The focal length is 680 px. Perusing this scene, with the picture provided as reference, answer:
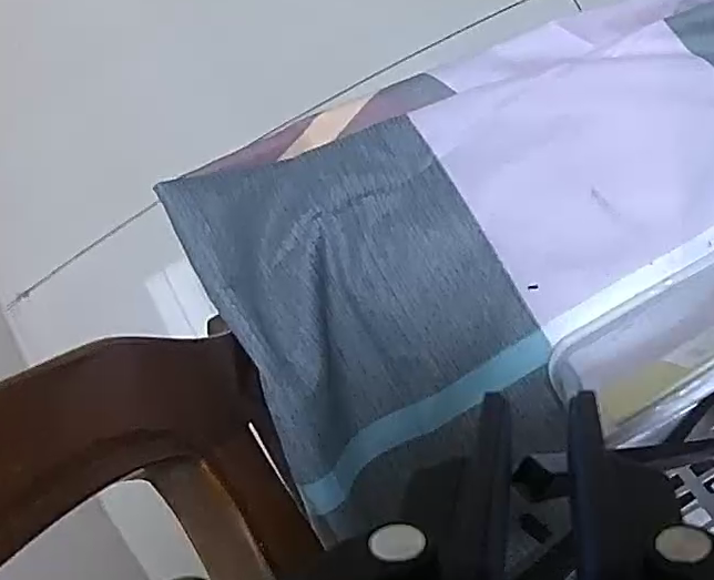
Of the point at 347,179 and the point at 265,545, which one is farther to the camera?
the point at 347,179

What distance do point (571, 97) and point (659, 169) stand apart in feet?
0.173

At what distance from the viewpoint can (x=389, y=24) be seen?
28.53 inches

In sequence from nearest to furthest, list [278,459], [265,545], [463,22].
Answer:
1. [265,545]
2. [278,459]
3. [463,22]

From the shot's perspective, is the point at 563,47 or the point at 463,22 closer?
the point at 563,47

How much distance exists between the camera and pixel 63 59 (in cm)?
78.4

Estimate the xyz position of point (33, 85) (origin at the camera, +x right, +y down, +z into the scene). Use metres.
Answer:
(-0.436, -0.247, 0.794)

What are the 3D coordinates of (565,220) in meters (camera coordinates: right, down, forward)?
(0.091, -0.031, 0.288)

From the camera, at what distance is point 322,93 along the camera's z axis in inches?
29.22

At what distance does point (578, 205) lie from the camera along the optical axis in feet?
0.938

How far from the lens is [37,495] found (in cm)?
18.8

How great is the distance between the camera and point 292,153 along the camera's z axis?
0.348 m

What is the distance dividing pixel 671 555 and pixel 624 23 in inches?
11.14

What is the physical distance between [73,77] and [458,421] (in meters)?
0.710

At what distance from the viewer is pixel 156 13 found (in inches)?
29.96

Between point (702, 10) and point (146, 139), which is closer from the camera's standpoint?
point (702, 10)

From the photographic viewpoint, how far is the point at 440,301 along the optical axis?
0.301 m

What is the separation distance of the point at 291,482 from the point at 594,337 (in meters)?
0.151

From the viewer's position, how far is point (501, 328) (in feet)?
0.975

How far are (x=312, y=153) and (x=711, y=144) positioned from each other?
19.2 centimetres

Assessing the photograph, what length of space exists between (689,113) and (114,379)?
256mm

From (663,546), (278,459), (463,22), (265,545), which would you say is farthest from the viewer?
(463,22)

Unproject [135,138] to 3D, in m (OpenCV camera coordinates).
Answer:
(-0.272, -0.173, 0.778)
